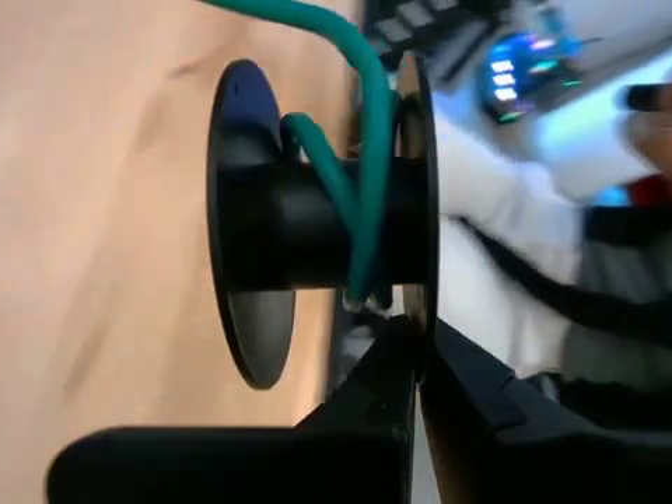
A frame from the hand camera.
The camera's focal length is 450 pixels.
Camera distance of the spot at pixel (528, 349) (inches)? Roughly 26.8 in.
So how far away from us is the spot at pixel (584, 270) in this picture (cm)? Roughly 66.9 cm.
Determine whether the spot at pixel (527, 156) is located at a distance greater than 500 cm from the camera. No.
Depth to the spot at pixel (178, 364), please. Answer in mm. Roughly 233 mm.
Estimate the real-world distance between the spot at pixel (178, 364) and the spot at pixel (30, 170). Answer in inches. Roughly 4.5 in.
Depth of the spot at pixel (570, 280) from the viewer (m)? Roughly 0.670 m.
